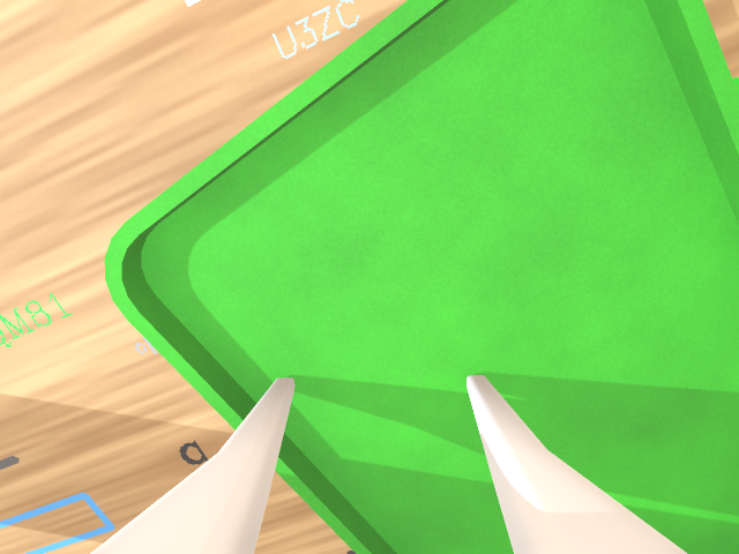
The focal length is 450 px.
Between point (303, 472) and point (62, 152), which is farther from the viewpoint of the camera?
point (303, 472)

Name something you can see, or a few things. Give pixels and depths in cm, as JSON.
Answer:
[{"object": "tray", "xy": [468, 256], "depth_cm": 12.2}]

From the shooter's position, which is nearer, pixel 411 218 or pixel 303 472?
pixel 411 218

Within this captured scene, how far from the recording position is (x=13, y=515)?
161 mm

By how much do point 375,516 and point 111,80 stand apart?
153 millimetres

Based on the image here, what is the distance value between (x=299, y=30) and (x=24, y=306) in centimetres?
11.0

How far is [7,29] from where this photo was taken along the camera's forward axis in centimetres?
10.6

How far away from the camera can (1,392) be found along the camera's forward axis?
14.3 cm

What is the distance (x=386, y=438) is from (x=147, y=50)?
0.412 ft

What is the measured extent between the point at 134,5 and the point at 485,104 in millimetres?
85

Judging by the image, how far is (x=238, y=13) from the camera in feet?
0.34

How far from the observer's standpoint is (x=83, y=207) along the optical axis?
12.1cm

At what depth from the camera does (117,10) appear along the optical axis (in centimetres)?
10.5

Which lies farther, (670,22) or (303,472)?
(303,472)

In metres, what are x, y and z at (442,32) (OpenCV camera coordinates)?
(0.017, -0.056, 0.103)

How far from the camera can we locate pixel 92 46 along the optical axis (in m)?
0.11

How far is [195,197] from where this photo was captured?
0.384ft

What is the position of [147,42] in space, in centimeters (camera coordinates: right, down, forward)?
(-5.3, -5.6, 10.7)
